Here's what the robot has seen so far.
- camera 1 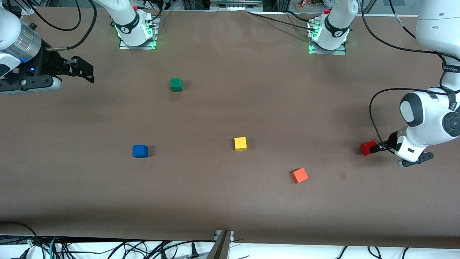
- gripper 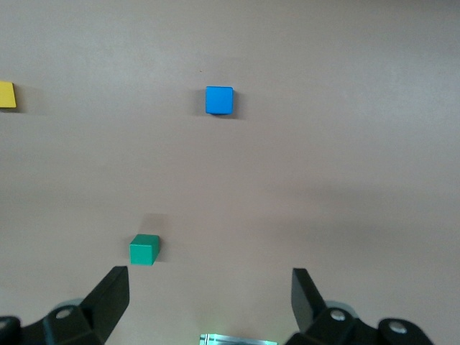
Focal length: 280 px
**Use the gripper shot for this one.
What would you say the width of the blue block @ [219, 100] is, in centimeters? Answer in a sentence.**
For the blue block @ [219, 100], the width is 5.4 centimeters.

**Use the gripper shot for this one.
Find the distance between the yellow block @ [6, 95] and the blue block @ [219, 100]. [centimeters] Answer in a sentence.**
Going straight from the yellow block @ [6, 95] to the blue block @ [219, 100] covers 43.3 centimeters.

